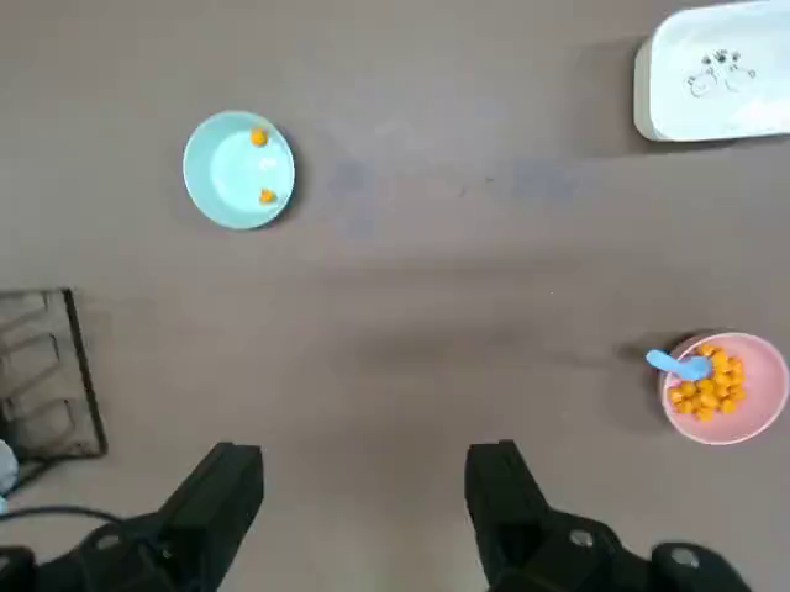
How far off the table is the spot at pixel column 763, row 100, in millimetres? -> ~67 mm
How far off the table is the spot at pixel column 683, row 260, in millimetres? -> ~0 mm
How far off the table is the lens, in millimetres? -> ~558 mm
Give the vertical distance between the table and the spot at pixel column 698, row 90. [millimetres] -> ~64 mm
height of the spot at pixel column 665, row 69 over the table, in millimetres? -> ~63 mm
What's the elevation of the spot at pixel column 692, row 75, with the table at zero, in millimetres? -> ~64 mm
